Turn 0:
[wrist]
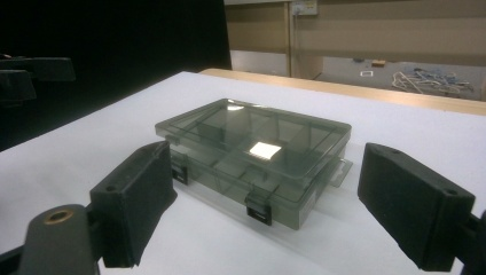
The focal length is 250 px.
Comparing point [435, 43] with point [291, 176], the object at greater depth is point [435, 43].
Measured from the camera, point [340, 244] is 22 cm away.
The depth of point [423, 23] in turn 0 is 130 cm.
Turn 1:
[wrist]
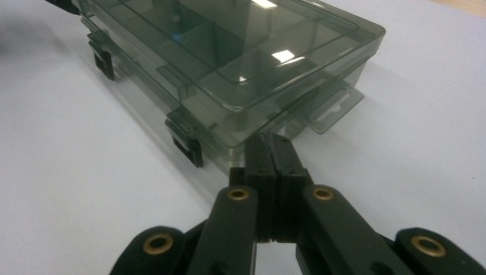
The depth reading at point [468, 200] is 14 cm.
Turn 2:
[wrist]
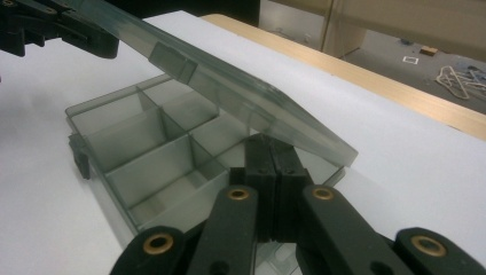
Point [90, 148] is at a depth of 18 cm.
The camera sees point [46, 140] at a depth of 24 cm.
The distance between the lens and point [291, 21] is 244 cm.
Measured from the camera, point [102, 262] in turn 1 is 13 cm away.
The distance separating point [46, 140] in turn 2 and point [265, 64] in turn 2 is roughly 28 cm.
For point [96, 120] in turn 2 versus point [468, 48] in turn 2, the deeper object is point [468, 48] in turn 2.
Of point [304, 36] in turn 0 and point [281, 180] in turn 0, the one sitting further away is point [304, 36] in turn 0.
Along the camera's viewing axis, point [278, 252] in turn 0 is 22 cm out.
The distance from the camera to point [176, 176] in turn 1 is 15 cm.
